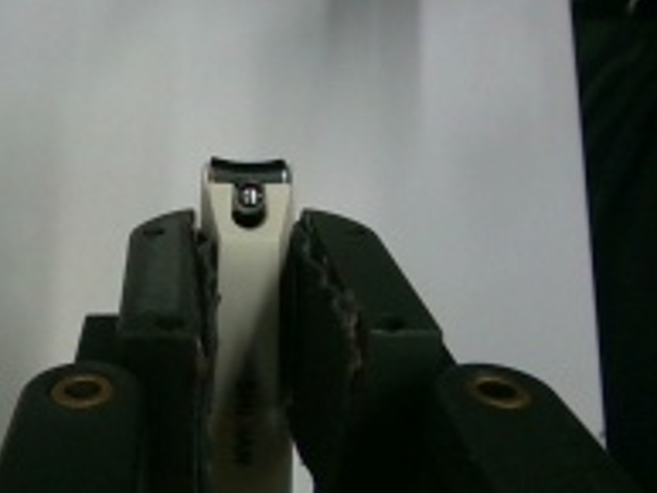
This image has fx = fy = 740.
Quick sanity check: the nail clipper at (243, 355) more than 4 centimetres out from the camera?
Yep
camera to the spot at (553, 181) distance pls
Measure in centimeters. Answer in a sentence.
I'd estimate 32.6 centimetres.
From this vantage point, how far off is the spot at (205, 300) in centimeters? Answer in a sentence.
The camera is 8.7 centimetres from the spot at (205, 300).
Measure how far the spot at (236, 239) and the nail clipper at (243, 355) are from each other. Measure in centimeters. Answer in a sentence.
I'd say 1.4 centimetres.
